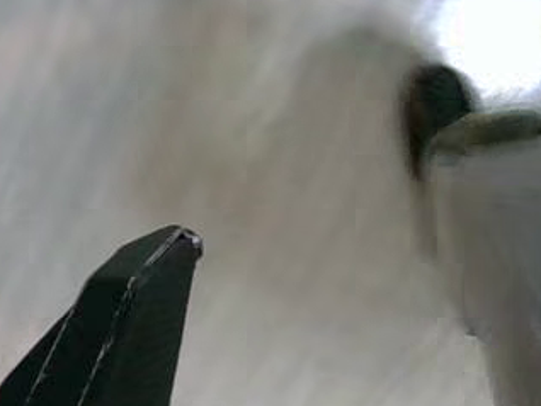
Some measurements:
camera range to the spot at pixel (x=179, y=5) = 65.7 centimeters
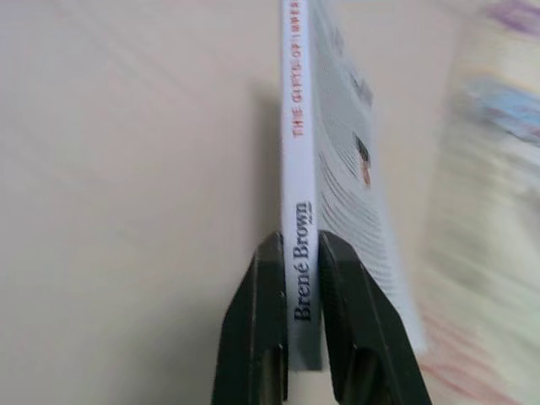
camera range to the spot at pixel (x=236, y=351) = 6.5 centimeters
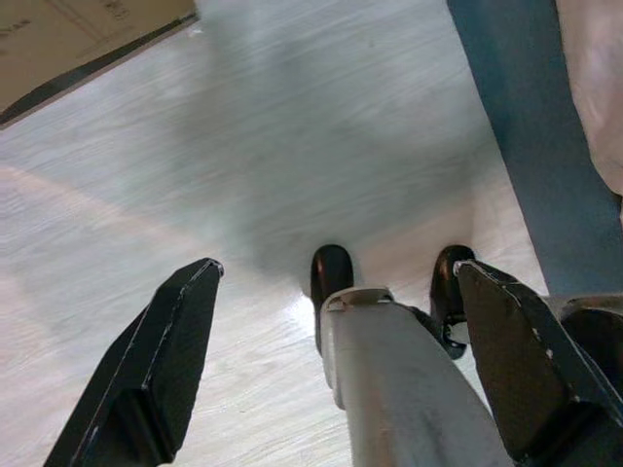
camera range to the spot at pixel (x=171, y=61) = 62.4 centimeters
